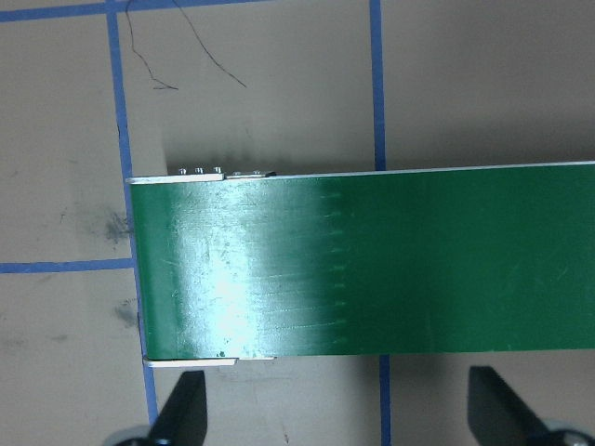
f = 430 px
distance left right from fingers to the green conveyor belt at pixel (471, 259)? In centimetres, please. right 13
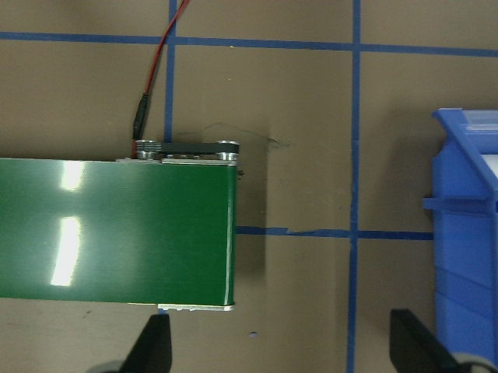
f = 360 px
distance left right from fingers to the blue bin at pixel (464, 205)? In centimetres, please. right 21
